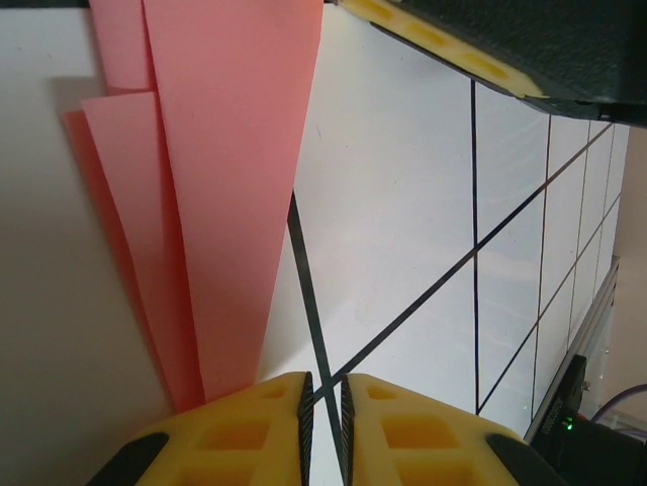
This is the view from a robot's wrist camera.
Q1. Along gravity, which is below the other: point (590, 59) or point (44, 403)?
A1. point (44, 403)

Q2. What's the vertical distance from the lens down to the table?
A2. around 7.2 cm

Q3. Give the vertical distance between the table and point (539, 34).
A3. around 5.2 cm

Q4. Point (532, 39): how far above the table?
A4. around 5.1 cm

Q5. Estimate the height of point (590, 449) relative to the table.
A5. around 3.6 cm

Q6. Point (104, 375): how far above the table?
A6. around 0.0 cm

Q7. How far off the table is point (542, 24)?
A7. around 5.2 cm

